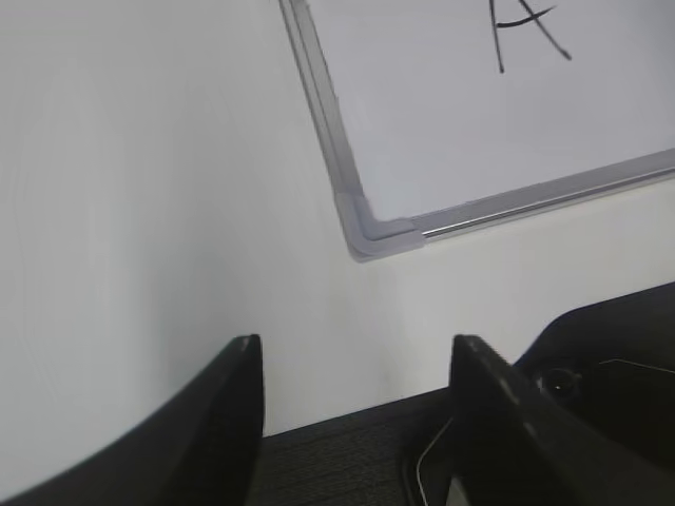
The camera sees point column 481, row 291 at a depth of 0.33 meters.
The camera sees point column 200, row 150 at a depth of 0.36 meters.
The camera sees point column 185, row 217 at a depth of 0.35 meters.
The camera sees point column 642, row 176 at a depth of 0.34 meters.
